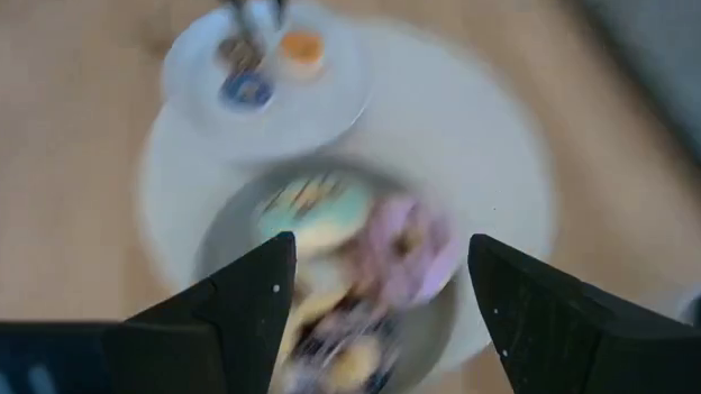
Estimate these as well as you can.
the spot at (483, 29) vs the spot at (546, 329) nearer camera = The spot at (546, 329)
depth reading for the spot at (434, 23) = 42 cm
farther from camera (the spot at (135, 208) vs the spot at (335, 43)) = The spot at (335, 43)
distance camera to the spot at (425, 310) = 26 cm
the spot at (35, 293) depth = 27 cm
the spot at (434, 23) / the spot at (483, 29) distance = 6 cm
